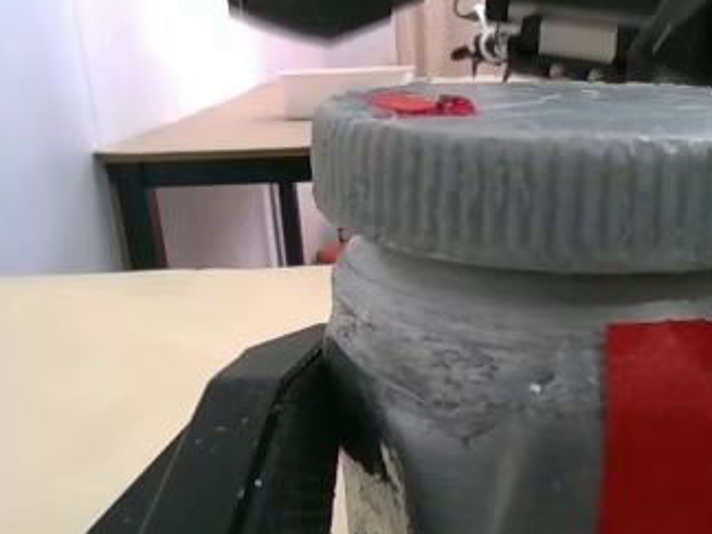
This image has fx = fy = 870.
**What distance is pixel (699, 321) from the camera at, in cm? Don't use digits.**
six centimetres

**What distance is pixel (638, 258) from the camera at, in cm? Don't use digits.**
six centimetres

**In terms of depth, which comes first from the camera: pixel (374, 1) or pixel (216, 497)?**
pixel (216, 497)

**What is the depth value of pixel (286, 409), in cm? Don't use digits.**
eight centimetres

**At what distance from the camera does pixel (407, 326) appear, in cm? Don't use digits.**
seven centimetres

